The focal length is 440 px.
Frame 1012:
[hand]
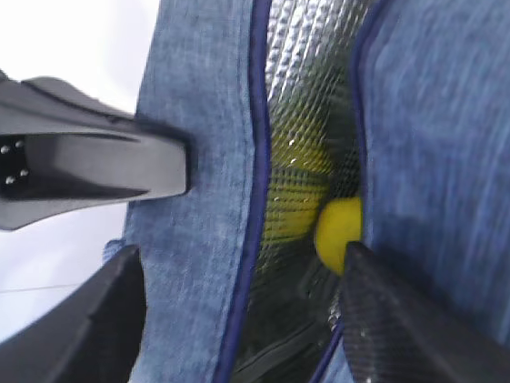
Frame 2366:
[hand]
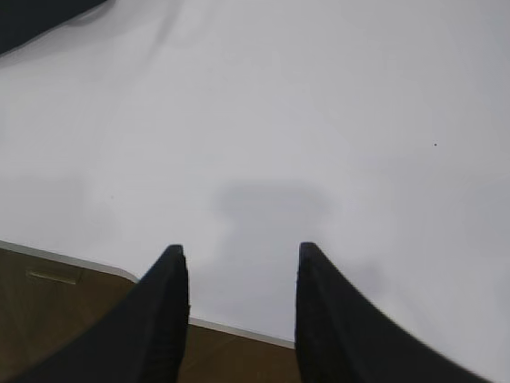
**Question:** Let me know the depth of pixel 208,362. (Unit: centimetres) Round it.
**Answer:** Roughly 123 cm.

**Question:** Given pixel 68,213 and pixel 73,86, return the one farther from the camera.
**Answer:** Pixel 73,86.

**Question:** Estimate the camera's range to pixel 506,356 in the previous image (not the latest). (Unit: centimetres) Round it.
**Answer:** Roughly 7 cm.

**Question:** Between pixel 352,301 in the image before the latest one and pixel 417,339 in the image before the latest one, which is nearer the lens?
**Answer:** Pixel 417,339 in the image before the latest one.

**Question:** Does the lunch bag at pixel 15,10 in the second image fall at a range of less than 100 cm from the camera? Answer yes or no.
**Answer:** Yes.

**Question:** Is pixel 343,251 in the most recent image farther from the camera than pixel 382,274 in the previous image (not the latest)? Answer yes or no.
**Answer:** Yes.

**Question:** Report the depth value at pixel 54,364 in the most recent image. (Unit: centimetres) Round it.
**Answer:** Roughly 7 cm.

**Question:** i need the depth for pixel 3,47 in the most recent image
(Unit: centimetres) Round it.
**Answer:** Roughly 50 cm.

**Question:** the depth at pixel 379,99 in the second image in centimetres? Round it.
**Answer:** Roughly 55 cm.

